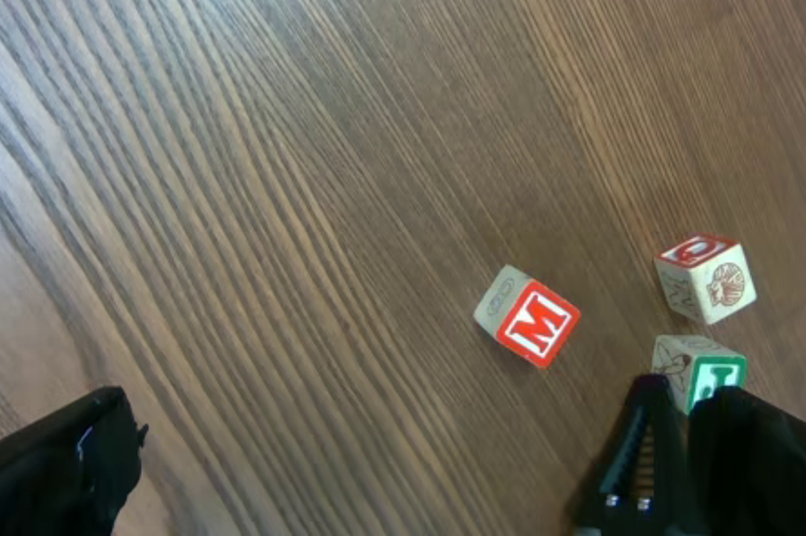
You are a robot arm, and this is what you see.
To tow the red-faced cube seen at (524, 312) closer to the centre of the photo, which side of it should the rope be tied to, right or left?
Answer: Left.
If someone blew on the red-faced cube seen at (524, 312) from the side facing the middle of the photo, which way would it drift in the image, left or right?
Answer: Right.
